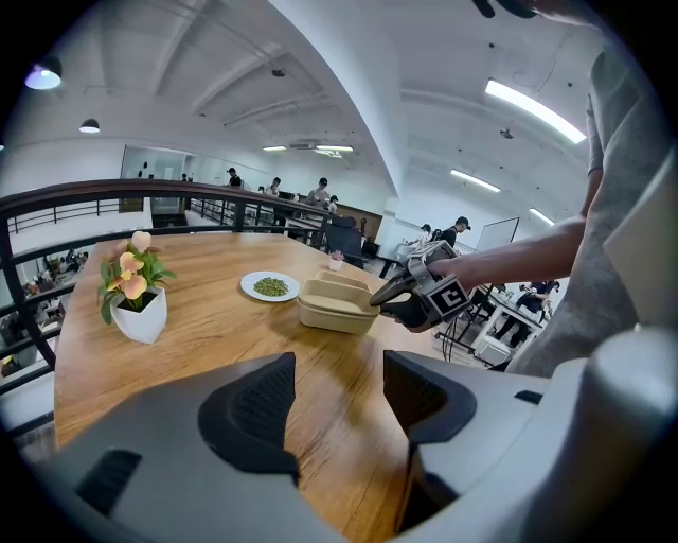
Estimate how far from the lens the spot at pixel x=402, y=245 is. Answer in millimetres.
4515 mm
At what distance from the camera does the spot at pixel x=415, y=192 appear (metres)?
4.143 m
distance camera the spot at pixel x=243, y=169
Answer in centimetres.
514.3 cm
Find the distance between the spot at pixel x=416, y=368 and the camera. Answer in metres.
0.065 m
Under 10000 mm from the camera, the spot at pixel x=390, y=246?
yes
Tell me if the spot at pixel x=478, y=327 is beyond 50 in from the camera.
yes
